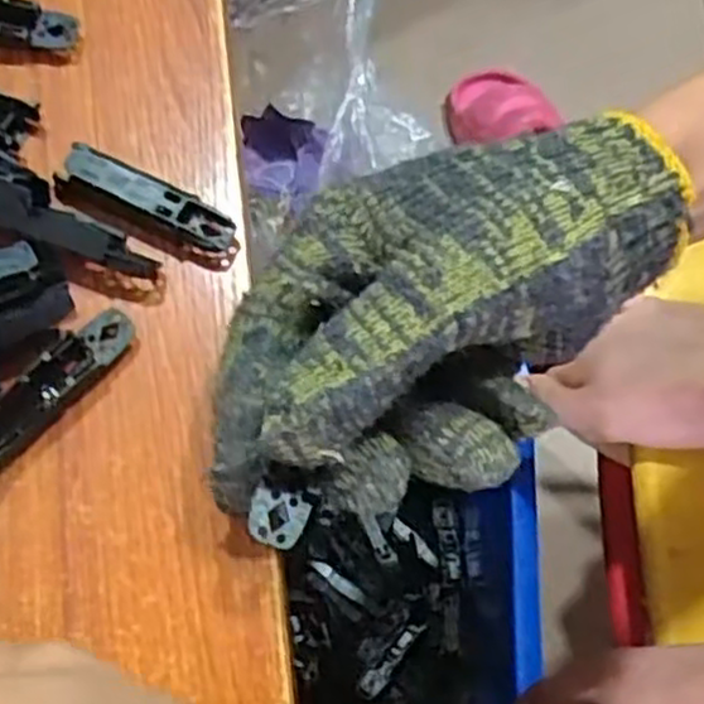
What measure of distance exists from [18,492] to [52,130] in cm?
12.7

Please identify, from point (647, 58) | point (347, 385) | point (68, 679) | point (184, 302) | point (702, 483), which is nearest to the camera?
point (68, 679)

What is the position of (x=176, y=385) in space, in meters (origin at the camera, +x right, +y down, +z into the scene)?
(-0.056, 0.011, 0.279)

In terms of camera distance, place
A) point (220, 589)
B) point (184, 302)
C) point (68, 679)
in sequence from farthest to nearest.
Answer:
point (184, 302) → point (220, 589) → point (68, 679)

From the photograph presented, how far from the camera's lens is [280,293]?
0.244 metres

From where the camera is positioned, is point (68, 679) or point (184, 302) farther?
point (184, 302)

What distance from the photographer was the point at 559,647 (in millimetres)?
812

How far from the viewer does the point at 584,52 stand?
1093mm

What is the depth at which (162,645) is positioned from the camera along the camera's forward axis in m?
0.251

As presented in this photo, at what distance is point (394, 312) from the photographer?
0.756 feet

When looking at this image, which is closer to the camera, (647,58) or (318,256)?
(318,256)

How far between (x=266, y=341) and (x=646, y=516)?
29.8 centimetres

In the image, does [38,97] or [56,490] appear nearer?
[56,490]

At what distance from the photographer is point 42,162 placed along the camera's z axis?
0.992 feet

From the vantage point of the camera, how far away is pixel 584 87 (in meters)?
1.118

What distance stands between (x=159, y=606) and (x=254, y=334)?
0.279 ft

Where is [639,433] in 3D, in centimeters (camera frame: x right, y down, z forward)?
(14.1, 4.2, 47.1)

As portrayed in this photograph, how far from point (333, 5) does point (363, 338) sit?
0.669 m

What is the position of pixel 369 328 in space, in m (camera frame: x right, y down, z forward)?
(0.004, -0.006, 0.231)

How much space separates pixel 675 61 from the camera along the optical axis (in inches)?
44.23

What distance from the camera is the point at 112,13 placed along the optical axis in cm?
32.4

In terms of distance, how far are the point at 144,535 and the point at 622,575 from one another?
14.33 inches
